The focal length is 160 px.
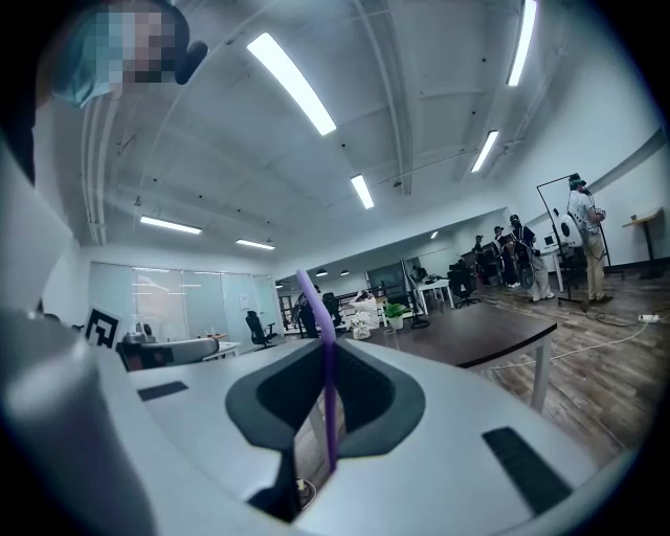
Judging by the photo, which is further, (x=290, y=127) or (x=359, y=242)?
(x=359, y=242)

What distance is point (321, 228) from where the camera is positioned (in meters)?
5.219

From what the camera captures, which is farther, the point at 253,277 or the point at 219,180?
the point at 253,277

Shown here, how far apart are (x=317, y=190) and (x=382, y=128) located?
2056 mm

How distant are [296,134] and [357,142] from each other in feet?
3.705

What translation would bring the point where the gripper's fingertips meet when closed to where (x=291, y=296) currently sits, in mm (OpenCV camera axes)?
(-1556, 1087, 5406)

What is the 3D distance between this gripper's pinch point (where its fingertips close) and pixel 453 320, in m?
1.185

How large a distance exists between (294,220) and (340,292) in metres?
3.116

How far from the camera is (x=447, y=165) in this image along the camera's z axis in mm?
3163

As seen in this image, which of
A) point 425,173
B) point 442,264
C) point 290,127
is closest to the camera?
point 290,127

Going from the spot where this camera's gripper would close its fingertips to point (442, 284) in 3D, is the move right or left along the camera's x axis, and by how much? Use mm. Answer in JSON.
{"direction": "right", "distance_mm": 2705}

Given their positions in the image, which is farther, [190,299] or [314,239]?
[314,239]

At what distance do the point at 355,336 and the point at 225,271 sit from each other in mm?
4593

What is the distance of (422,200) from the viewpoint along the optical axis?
4028 mm

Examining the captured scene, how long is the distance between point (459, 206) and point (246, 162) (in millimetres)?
5236

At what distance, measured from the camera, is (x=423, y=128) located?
2.123 m

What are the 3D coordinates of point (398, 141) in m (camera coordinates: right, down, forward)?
(1.147, -2.238, 2.333)

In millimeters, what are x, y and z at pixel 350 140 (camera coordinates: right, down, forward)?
(278, -2291, 2470)

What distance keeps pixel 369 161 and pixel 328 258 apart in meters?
3.037

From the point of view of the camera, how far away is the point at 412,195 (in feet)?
13.567

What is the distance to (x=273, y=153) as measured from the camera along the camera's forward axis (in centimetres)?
242.0

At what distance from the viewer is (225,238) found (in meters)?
4.432

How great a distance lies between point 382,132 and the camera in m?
2.324

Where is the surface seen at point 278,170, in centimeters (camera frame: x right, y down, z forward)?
(-114.1, -193.5, 284.3)

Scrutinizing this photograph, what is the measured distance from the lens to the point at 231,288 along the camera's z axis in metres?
4.197

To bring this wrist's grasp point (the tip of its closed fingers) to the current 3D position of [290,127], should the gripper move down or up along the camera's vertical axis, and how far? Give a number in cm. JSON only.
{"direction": "up", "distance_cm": 225.2}

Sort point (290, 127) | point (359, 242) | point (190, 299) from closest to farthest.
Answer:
point (290, 127), point (190, 299), point (359, 242)
